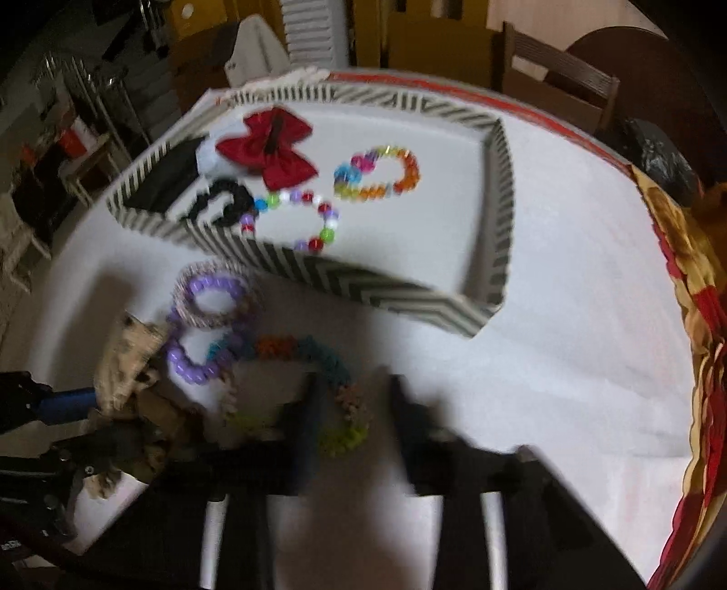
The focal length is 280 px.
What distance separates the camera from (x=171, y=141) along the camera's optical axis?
0.217m

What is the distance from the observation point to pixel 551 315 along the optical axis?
0.143 metres

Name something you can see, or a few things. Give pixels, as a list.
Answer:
- flower-bead bracelet (320, 359)

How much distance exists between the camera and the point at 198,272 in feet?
0.523

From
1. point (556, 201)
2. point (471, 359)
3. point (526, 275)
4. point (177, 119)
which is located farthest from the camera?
point (177, 119)

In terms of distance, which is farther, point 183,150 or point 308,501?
point 183,150

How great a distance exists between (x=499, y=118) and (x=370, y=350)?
0.251 m

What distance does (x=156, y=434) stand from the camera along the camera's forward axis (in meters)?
0.105

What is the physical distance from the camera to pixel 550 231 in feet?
0.575

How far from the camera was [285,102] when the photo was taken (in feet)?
0.861

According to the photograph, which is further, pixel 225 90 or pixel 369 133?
pixel 225 90

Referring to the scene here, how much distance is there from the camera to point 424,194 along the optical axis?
0.618ft

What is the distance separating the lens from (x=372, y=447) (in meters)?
0.118

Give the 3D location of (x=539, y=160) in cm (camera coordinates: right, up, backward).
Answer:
(21.1, 16.8, -22.5)

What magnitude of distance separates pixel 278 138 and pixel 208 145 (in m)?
0.065

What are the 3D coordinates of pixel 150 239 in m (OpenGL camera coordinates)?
(-0.175, 0.062, -0.190)

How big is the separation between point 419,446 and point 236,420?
3.53 inches

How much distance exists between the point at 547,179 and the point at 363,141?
7.53 inches
